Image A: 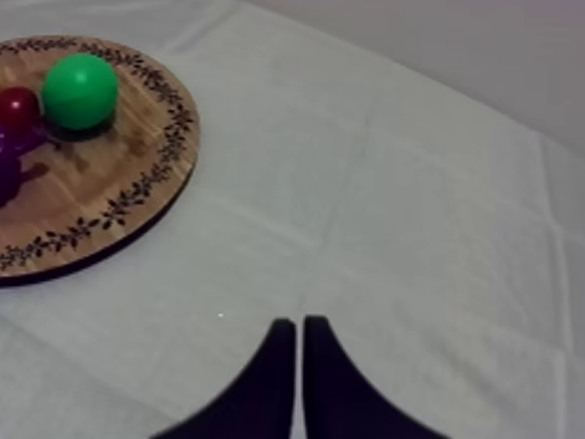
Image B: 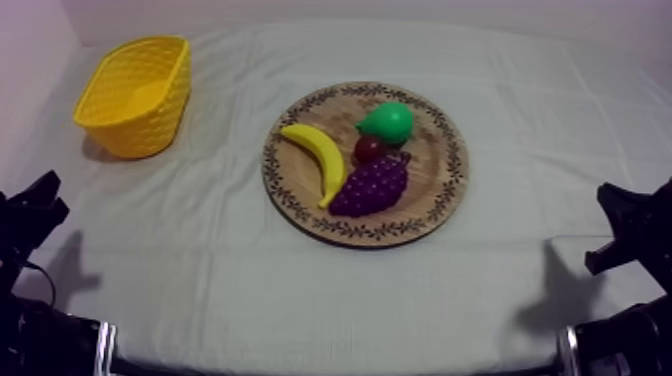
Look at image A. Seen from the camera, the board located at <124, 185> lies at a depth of 333 mm.
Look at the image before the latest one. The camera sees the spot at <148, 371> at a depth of 253 mm.
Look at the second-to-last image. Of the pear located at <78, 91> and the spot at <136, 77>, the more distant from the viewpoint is the spot at <136, 77>.
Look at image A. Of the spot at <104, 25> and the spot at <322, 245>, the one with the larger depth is the spot at <104, 25>.
